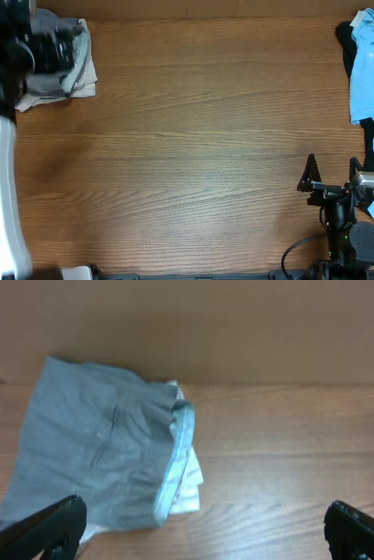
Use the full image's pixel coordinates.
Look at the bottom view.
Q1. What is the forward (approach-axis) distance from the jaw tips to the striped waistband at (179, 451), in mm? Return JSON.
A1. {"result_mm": 273}

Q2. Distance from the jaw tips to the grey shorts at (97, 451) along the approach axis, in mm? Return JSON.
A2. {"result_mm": 256}

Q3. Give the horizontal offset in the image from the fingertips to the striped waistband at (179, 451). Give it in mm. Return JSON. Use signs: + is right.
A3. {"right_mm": -44}

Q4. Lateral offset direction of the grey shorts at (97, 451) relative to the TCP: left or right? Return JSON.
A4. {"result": "left"}

